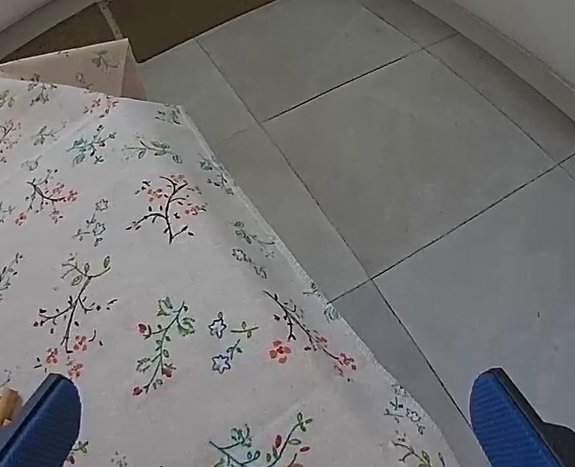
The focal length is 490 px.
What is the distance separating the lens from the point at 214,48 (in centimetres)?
82.9

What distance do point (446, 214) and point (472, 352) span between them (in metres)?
0.169

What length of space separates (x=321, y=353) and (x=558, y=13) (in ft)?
1.627

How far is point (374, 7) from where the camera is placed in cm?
81.1

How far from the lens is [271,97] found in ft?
2.368

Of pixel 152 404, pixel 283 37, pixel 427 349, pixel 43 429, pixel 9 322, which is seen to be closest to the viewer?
pixel 43 429

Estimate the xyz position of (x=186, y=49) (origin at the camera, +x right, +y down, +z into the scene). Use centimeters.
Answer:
(-18.7, -34.5, 85.2)

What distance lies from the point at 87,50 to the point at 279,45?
0.386m

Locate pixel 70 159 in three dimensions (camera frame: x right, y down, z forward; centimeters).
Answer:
(-16.1, -5.6, 33.5)

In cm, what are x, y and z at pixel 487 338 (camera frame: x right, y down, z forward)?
(20.6, 10.6, 46.2)

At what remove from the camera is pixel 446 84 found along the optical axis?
0.669 meters

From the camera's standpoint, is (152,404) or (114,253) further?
(114,253)

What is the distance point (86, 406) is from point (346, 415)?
132 millimetres

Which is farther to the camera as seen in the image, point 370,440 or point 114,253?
point 114,253

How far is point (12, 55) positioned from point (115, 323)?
3.563ft

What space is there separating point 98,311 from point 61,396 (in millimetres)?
169

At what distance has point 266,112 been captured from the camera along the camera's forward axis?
705 mm

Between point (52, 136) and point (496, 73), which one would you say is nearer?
point (52, 136)

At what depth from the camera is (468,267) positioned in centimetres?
50.9

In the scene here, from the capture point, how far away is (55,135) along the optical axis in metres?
0.363

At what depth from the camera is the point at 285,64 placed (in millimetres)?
762

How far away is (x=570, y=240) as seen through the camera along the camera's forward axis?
1.632 ft

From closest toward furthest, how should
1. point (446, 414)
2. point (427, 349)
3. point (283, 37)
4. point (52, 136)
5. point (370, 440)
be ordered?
point (370, 440)
point (52, 136)
point (446, 414)
point (427, 349)
point (283, 37)
